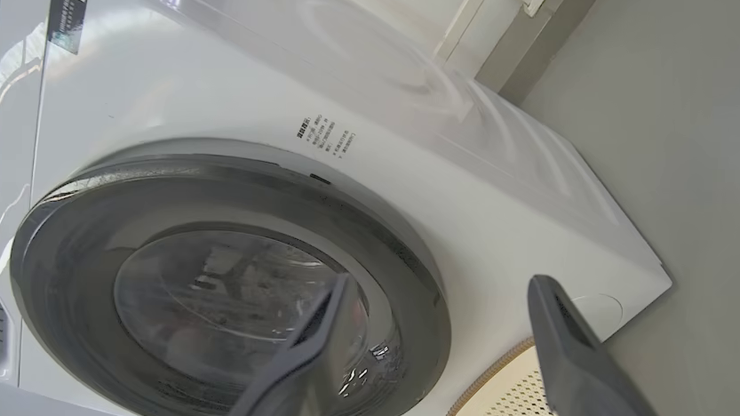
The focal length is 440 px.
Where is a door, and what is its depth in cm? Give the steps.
Pixel: (63, 253)
Edge pixels: (12, 285), (446, 308)
Size in pixels = sqrt((446 - 12)^2 + (308 - 285)^2) = 435 px
Real size ≈ 45.1 cm
Depth = focal length * real size / size in pixels = 440 * 45.1 / 435 = 45.6 cm
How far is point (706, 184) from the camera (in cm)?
60.1
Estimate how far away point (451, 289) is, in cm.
52.5
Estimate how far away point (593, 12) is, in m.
1.062
